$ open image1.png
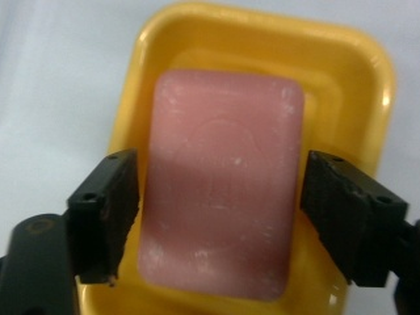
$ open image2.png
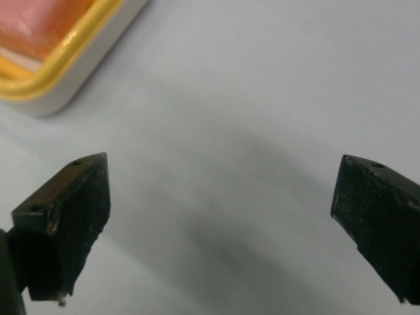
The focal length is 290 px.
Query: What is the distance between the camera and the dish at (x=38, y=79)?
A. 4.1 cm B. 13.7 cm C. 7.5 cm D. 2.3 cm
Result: B
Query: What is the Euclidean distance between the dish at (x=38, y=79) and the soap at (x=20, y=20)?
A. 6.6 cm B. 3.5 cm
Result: B
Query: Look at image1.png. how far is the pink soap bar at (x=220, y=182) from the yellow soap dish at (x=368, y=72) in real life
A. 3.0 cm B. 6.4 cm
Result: B
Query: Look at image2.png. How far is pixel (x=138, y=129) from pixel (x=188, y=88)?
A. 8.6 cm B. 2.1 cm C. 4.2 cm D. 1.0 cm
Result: C
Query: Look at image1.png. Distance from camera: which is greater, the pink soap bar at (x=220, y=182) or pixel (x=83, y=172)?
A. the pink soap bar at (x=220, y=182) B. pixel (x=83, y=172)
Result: B
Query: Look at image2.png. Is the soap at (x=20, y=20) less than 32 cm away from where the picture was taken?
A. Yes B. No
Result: A
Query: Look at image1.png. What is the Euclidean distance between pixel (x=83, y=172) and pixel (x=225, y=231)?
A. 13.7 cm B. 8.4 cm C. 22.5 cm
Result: B
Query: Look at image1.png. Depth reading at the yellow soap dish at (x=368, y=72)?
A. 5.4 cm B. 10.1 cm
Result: B
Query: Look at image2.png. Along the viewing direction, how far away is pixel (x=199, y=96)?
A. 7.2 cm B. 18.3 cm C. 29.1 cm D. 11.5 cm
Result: B
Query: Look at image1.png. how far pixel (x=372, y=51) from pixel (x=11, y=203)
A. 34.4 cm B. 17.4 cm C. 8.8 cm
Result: B
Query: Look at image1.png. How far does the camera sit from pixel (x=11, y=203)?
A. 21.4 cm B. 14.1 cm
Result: B
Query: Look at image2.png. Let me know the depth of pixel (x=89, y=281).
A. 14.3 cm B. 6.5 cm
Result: A
